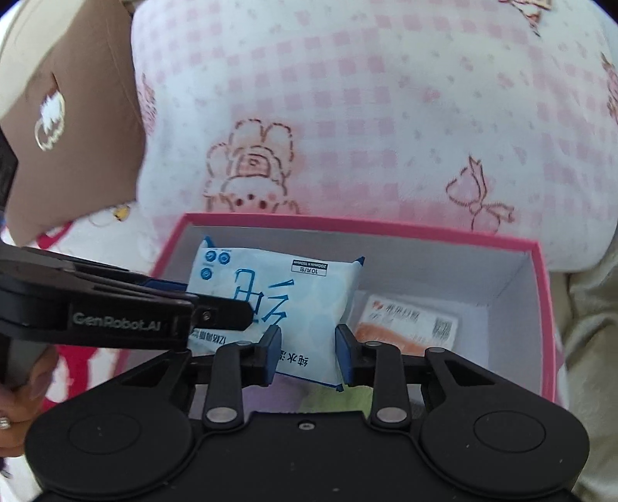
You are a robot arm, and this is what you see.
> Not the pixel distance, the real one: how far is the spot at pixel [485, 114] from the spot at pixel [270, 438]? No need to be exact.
About 26 cm.
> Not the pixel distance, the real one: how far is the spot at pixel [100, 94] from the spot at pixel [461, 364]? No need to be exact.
About 46 cm.
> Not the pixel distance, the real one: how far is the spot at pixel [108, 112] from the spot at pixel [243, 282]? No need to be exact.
About 35 cm.
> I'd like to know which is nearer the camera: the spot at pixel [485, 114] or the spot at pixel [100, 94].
The spot at pixel [485, 114].
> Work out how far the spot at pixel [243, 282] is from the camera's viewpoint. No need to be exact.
About 16 cm.
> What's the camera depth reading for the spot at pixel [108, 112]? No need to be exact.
About 28 cm.
